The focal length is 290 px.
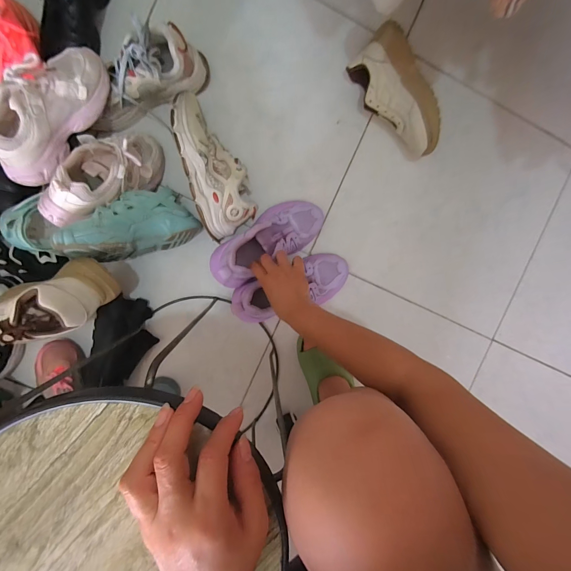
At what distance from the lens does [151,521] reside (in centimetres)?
19.4

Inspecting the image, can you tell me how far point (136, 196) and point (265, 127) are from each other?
31.2 cm

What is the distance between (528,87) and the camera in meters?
0.772

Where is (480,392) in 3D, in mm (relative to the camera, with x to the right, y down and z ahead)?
(457, 251, 685)

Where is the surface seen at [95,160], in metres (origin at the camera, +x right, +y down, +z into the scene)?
(-0.314, -0.205, 0.483)

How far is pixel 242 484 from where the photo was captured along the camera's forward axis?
215mm

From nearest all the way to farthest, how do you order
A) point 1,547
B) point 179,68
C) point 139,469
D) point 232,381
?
point 139,469
point 1,547
point 179,68
point 232,381

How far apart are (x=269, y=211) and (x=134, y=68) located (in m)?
0.326

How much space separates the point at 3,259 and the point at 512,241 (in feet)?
3.407

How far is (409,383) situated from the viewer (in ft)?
1.066

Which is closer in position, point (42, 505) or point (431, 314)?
point (42, 505)

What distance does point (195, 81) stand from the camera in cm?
56.7

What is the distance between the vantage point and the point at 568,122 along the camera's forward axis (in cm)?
72.5

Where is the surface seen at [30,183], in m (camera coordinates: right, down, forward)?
(-0.423, -0.170, 0.486)

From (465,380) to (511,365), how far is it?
0.146 metres

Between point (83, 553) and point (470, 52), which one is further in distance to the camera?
point (470, 52)

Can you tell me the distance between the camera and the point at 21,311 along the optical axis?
0.439 metres

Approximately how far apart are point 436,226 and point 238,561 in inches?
26.58

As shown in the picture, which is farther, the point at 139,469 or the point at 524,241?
the point at 524,241

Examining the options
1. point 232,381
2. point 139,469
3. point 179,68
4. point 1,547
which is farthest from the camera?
point 232,381

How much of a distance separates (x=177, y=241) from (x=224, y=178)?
0.155 metres

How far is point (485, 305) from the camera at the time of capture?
69.5cm

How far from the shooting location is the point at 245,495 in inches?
8.37
